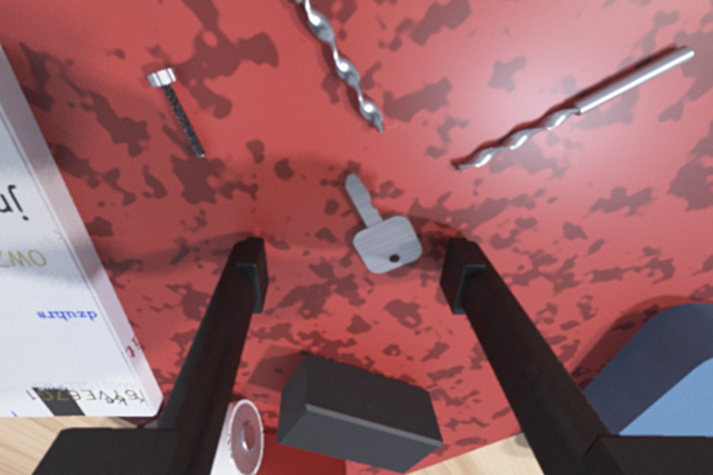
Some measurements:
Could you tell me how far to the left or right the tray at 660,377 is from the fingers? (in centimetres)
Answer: Right by 12.5 centimetres.
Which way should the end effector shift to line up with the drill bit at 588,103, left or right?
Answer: Right.
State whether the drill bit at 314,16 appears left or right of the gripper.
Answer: Left.
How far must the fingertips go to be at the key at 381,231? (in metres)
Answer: About 0.014 metres.
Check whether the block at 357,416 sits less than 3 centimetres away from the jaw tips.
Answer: No.
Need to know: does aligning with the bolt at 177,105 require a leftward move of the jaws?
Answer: Yes.
